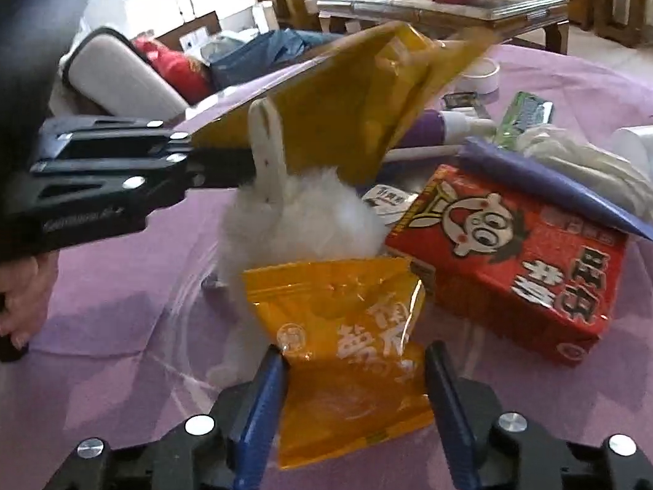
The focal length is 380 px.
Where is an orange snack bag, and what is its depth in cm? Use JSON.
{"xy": [339, 320], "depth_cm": 11.3}
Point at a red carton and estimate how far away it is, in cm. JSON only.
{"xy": [500, 258], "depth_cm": 13.0}
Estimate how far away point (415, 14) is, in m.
1.579
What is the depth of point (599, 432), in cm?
10.3
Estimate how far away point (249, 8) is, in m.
2.898
